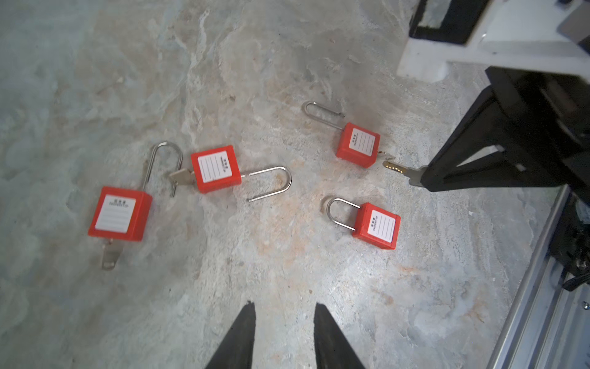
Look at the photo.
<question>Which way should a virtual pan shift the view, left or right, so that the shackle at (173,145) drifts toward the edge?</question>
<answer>Right</answer>
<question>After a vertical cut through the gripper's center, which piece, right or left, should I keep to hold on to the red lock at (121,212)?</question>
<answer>Left</answer>
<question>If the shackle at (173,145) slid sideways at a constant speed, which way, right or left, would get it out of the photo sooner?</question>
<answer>Left</answer>
